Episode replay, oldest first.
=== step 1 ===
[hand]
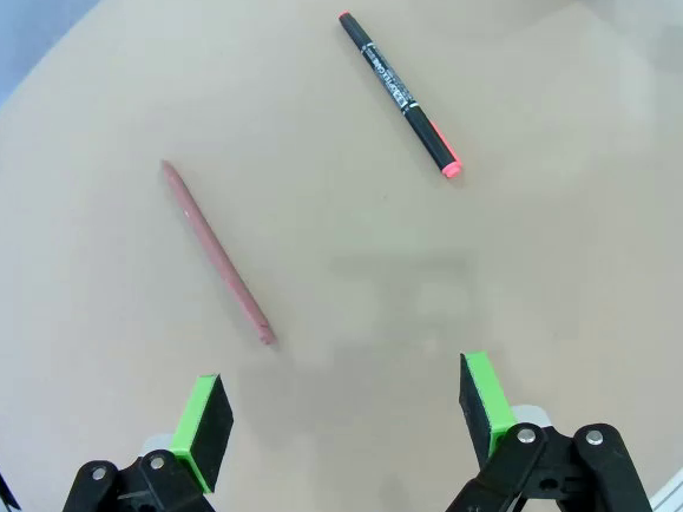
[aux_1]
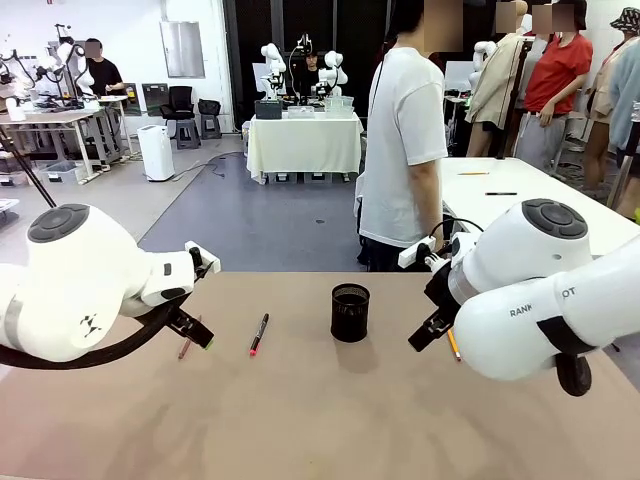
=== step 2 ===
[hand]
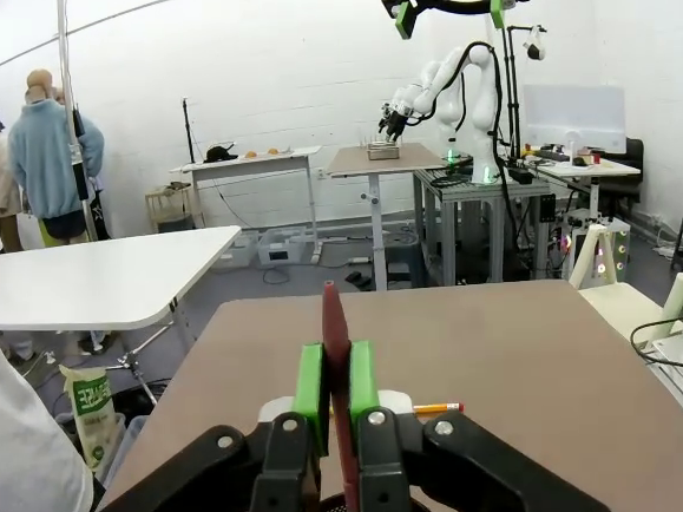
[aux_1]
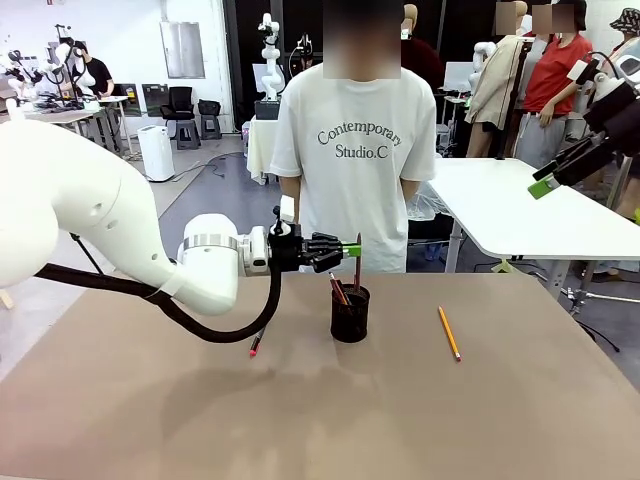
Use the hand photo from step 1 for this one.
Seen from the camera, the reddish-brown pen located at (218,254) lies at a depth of 26.3 cm.
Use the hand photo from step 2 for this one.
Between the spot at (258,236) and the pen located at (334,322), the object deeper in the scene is the spot at (258,236).
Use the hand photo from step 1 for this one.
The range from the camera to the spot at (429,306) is 24.3 cm.
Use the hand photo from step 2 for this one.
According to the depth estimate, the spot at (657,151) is 292.2 cm from the camera.
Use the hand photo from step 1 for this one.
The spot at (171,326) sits 26.5 cm from the camera.
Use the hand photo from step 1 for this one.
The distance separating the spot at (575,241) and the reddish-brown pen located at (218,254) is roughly 22.1 cm.
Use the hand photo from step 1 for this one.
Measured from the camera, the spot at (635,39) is 23.7 cm away.
